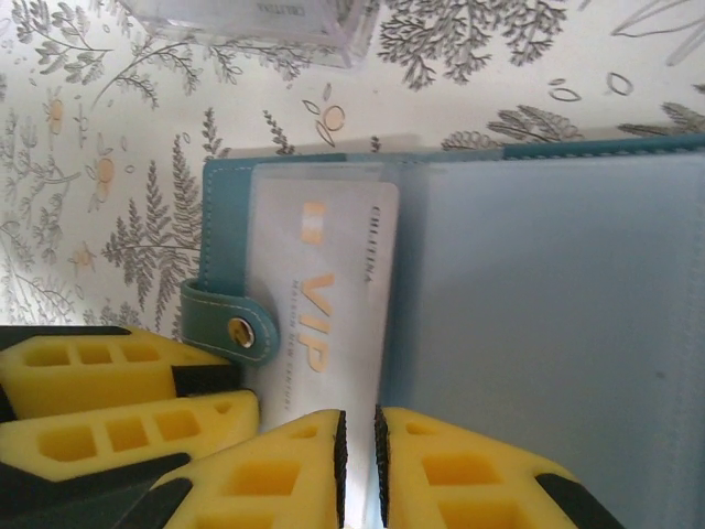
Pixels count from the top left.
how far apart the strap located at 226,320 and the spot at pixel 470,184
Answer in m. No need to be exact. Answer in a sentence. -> I get 0.08 m.
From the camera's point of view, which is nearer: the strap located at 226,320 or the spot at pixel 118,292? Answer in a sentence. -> It looks like the strap located at 226,320 is nearer.
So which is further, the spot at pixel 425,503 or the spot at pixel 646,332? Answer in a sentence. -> The spot at pixel 646,332 is the more distant one.
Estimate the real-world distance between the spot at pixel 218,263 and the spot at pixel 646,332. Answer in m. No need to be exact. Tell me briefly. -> Just about 0.12 m.
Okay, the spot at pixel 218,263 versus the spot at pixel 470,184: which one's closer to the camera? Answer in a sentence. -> The spot at pixel 470,184 sits closer.
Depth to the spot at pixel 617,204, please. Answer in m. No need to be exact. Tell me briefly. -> Around 0.09 m.
